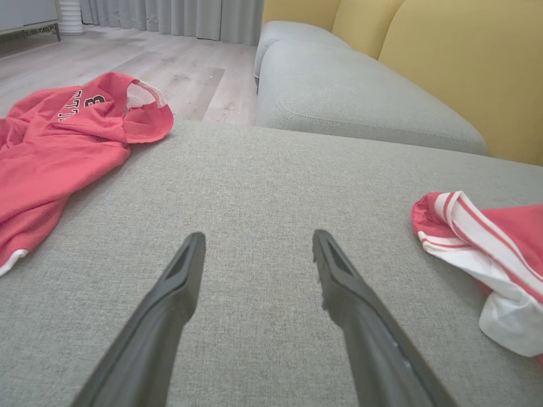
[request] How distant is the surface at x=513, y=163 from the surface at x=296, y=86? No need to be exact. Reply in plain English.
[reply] Going straight from the surface at x=296, y=86 to the surface at x=513, y=163 covers 50 centimeters.
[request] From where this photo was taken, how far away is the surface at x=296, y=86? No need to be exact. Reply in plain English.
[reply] Seen from the camera, the surface at x=296, y=86 lies at a depth of 75 centimeters.
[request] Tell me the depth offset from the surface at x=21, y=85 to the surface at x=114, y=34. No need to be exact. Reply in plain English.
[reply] Compared with the surface at x=21, y=85, the surface at x=114, y=34 is farther from the lens by 144 centimeters.
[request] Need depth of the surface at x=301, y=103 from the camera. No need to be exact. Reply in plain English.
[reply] The surface at x=301, y=103 appears at a camera distance of 68 centimeters.
